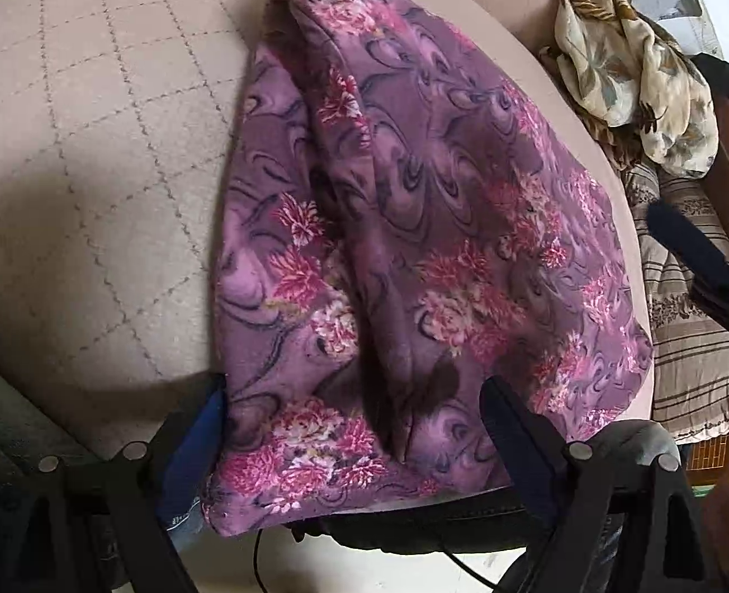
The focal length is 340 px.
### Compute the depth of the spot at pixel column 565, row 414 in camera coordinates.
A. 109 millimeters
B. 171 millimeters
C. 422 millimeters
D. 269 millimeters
B.

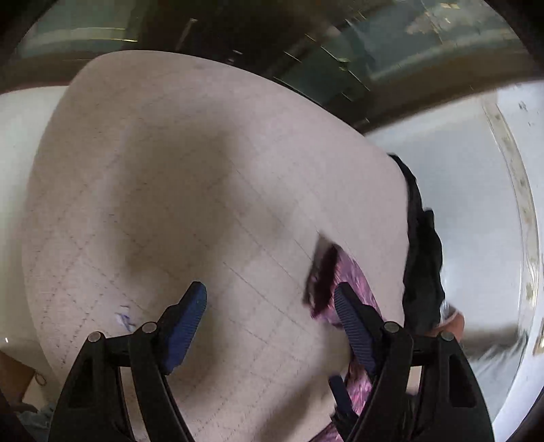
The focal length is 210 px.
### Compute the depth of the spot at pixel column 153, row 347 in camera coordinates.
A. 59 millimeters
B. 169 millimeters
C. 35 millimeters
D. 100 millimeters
A.

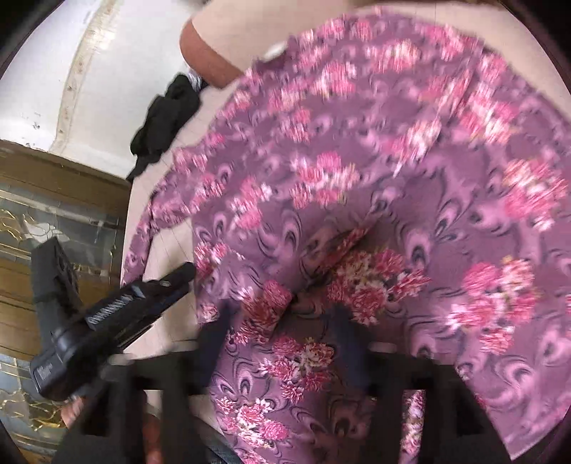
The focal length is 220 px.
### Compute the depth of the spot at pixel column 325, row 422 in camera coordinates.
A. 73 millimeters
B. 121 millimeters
B.

